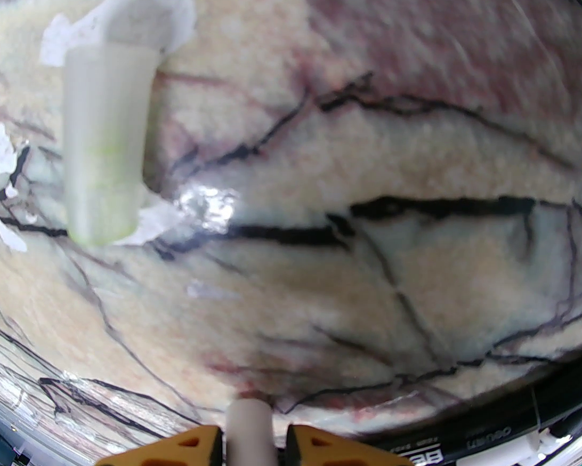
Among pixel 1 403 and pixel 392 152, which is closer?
pixel 392 152

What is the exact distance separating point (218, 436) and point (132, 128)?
2.96 inches

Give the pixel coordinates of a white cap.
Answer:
(249,439)

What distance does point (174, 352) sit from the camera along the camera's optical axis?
96 millimetres

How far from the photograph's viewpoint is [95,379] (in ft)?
0.400

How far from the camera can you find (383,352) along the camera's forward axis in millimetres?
81

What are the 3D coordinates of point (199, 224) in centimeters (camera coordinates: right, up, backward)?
(-1.8, 0.2, -7.0)

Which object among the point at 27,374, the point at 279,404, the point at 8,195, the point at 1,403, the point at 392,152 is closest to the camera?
the point at 392,152

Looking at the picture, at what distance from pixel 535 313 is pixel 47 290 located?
14.1 cm

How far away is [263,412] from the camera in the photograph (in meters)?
0.098

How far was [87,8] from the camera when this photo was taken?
0.048 metres

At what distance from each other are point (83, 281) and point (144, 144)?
50mm

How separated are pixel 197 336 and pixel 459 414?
0.085m

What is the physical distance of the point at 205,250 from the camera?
0.073m

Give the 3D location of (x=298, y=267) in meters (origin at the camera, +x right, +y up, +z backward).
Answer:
(0.001, -0.007, -0.072)

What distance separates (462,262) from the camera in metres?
0.064

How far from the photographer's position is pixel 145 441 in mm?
152
